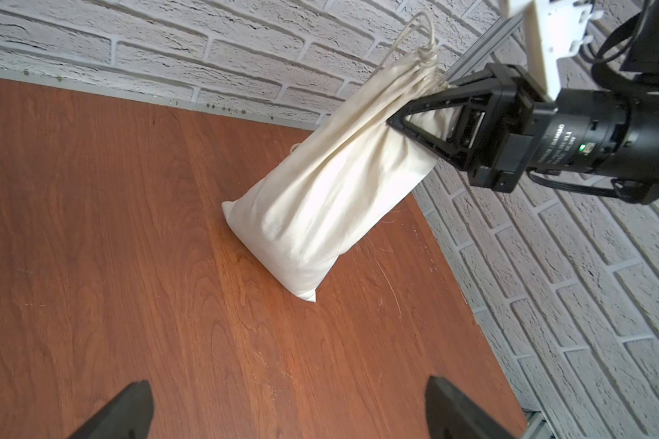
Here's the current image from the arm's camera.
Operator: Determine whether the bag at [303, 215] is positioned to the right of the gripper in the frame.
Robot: yes
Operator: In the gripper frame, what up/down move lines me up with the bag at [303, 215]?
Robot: 41 mm down
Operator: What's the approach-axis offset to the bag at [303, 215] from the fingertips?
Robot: 216 mm
